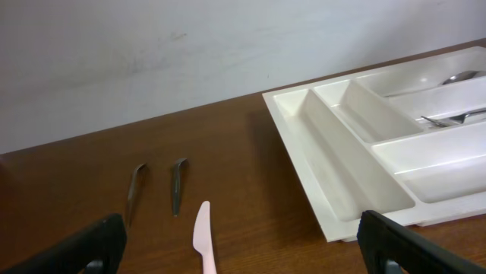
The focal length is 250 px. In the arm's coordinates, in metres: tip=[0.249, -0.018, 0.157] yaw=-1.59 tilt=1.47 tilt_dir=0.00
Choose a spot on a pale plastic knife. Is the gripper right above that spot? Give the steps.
Pale plastic knife: pixel (201, 237)
Going straight down, the gripper lands: below the picture
Error right in the picture: about -0.080 m
Error up in the picture: about 0.121 m
Picture right, in the arm's axes = (cos(yaw), sin(yaw)) = (cos(-1.59), sin(-1.59)) = (-0.019, -1.000)
Picture up, in the arm's axes = (-sin(yaw), cos(yaw)) = (1.000, -0.019)
Move = error right * picture right + error up * picture up = -0.080 * (-0.019, -1.000) + 0.121 * (1.000, -0.019) = (0.123, 0.078) m
Target = tip + move = (0.249, -0.018) + (0.123, 0.078) = (0.372, 0.060) m
Distance to move = sqrt(0.123^2 + 0.078^2) = 0.146 m
Lined up (within 0.02 m)? 0.146 >= 0.02, so no
